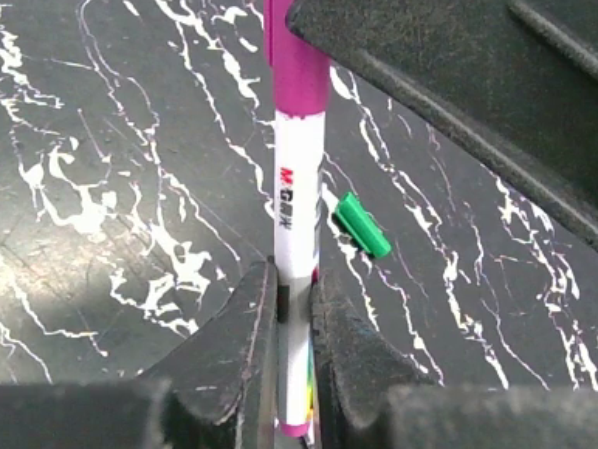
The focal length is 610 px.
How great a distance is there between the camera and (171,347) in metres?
0.278

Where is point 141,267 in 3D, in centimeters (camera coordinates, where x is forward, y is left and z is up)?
(28.1, 7.2, -1.9)

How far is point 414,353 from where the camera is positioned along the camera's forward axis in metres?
0.354

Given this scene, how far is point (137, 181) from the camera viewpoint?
0.954 feet

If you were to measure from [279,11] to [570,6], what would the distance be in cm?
4.8

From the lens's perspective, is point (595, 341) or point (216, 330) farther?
point (595, 341)

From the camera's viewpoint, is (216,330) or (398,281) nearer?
(216,330)

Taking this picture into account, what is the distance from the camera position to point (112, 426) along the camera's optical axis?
32 mm

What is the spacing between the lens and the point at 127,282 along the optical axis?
0.275 metres

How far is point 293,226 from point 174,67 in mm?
217

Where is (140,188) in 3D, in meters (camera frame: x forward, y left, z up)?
(0.290, 0.076, 0.018)

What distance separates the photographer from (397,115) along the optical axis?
40.2 cm

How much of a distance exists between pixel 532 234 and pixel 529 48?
370mm

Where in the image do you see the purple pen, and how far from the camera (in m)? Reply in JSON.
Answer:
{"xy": [295, 194], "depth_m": 0.125}

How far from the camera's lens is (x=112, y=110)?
11.56 inches

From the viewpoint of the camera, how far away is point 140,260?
281 mm

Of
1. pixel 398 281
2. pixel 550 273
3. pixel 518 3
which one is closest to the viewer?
pixel 518 3

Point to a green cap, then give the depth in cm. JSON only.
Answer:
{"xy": [361, 226], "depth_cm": 34.7}

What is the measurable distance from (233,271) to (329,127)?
0.374ft
